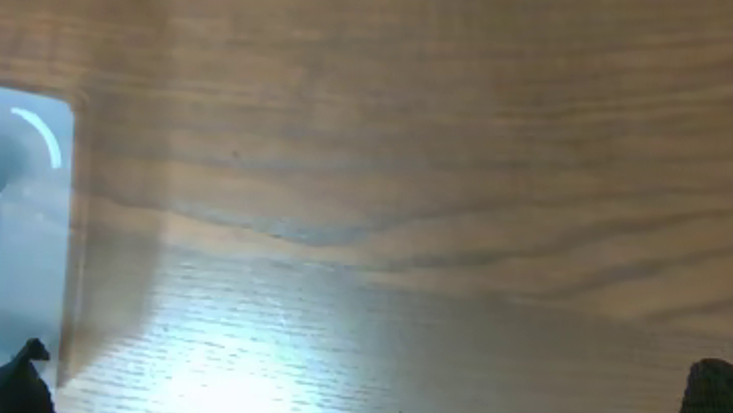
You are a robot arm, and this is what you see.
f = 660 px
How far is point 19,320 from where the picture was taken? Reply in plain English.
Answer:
The camera is 35.3 cm from point 19,320.
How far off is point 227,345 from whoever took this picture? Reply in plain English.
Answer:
Depth: 34.2 cm.
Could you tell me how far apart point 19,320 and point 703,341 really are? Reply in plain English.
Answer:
34.6 cm
